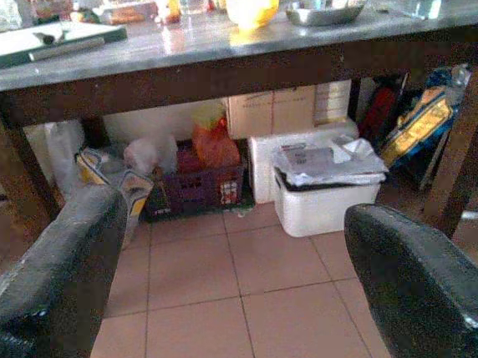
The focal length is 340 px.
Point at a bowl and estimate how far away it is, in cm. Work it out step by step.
Pixel: (250, 8)
Endpoints: (227, 11), (277, 8)
Span in the image = sqrt((277 - 227)^2 + (11 - 8)^2) = 50 px
Real span ≈ 9.6 cm
Distance = focal length * real span / span in the image = 340 * 9.6 / 50 = 65.3 cm
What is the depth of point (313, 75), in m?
0.61
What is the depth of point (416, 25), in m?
0.57
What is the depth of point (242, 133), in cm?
116.2
